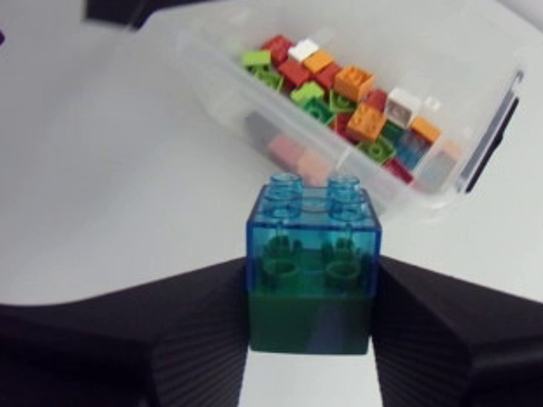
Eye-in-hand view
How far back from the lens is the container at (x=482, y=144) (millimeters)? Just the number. 236
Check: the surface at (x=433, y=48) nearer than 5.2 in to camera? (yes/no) No.
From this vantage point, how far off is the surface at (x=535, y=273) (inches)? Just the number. 14.3
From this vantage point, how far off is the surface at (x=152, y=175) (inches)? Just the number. 16.4
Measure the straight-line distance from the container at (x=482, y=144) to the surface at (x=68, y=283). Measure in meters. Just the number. 0.406
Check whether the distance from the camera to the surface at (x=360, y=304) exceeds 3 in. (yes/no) Yes.
